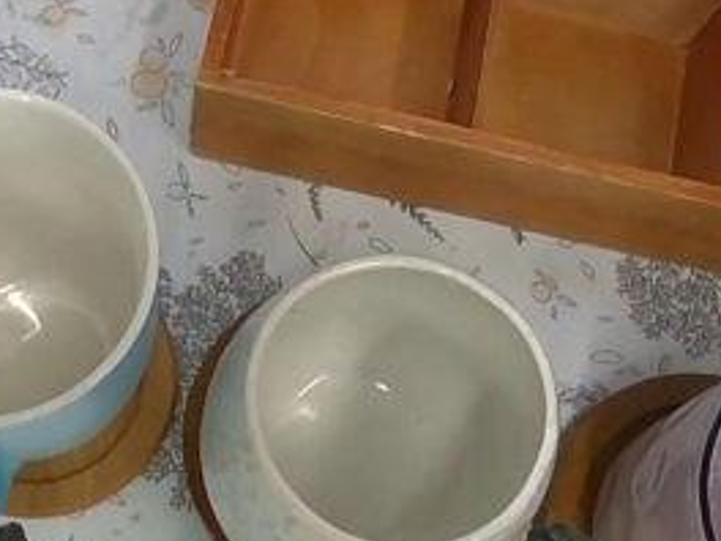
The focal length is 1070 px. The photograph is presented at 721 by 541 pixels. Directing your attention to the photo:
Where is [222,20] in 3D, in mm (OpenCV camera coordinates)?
(-43, -77, 342)

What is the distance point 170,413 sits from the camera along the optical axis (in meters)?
0.337

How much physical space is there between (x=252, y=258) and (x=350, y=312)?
0.079 meters

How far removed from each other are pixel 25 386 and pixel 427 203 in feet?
0.493

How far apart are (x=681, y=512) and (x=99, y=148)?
17.0cm

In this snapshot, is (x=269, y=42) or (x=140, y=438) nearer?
(x=140, y=438)

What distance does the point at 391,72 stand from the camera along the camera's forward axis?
1.301 ft

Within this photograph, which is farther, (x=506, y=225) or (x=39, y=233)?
(x=506, y=225)

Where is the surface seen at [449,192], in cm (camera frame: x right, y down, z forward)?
(2.9, -2.5, 37.1)

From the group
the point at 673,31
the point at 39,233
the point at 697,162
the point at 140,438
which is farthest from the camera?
the point at 673,31

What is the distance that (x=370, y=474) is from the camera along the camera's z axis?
33.8 cm

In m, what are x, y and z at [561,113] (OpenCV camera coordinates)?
(0.071, -0.055, 0.402)

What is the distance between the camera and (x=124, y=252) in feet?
0.933

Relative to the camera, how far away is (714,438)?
10.61 inches

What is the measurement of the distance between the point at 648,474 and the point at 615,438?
5.1 cm

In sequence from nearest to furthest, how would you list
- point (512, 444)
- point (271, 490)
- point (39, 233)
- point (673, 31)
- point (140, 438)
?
point (271, 490) → point (512, 444) → point (39, 233) → point (140, 438) → point (673, 31)

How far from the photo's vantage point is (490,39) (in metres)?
0.359

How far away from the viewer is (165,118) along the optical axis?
381mm

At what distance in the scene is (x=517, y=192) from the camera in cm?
36.3

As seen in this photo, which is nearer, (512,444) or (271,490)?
(271,490)

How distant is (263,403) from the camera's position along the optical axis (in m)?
0.342

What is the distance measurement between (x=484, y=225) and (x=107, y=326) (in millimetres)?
137
